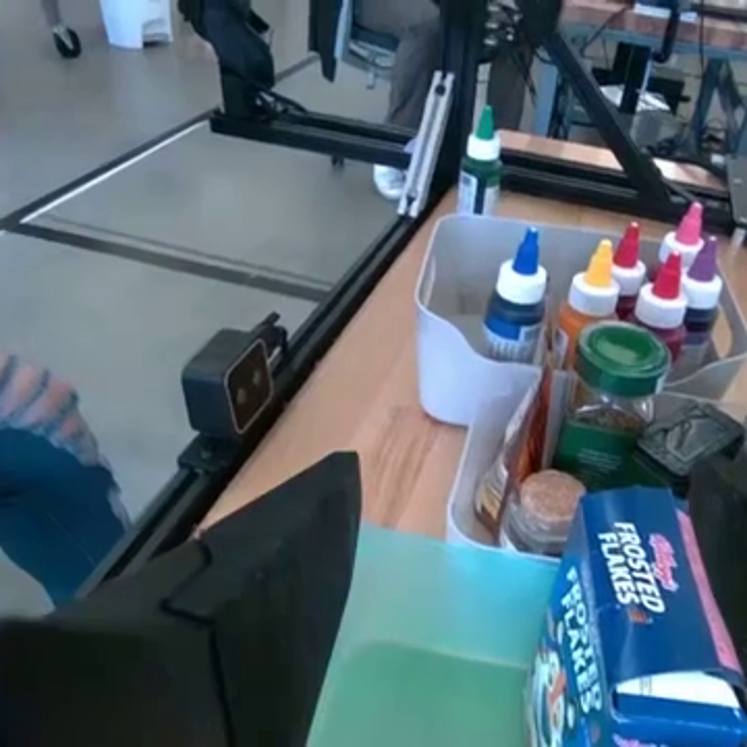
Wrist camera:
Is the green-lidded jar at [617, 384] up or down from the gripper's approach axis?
Shift down.
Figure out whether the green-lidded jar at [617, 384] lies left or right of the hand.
I'd say right.
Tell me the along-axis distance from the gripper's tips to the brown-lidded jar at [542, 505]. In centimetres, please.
About 16.2 centimetres, forward only.
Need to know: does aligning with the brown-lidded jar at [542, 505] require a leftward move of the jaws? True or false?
false
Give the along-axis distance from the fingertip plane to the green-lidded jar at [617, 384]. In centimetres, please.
18.8 centimetres from the fingertips.
